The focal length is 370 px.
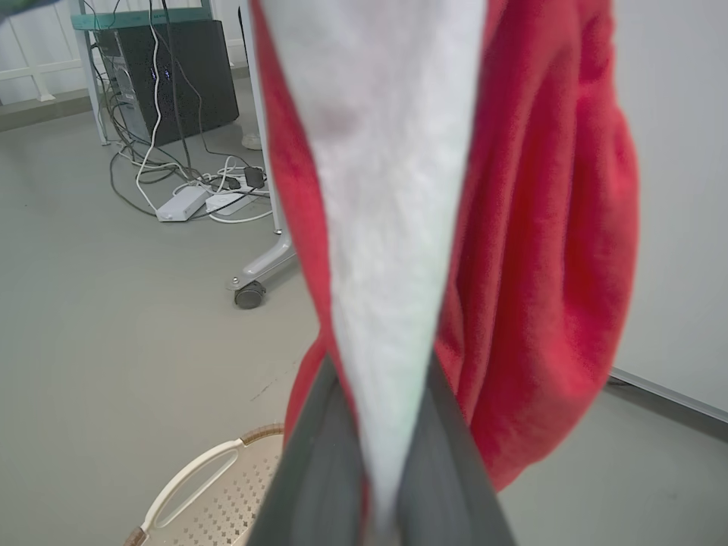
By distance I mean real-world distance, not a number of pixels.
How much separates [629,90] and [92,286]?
1.098m

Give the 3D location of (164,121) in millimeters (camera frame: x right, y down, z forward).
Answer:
(-851, -645, 1603)

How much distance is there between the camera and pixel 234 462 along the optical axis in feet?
1.384

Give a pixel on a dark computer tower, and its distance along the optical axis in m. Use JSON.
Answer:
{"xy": [167, 75], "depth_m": 1.535}

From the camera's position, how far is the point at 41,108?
1.989m

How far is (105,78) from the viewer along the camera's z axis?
5.327 feet

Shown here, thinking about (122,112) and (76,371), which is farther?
(122,112)

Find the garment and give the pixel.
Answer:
(540, 265)

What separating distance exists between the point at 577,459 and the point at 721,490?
210 mm

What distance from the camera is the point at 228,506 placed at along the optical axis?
1.443 feet

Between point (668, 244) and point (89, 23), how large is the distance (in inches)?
74.58

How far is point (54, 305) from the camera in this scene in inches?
33.28

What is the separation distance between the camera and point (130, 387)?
0.666 meters

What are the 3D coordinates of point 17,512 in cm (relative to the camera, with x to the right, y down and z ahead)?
(-47.7, 32.9, 50.3)

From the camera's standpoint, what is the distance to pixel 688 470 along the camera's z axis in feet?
1.693

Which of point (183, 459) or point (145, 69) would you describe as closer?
point (183, 459)

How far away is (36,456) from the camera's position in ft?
1.867

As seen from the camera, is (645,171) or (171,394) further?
(171,394)

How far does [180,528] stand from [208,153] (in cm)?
147.5
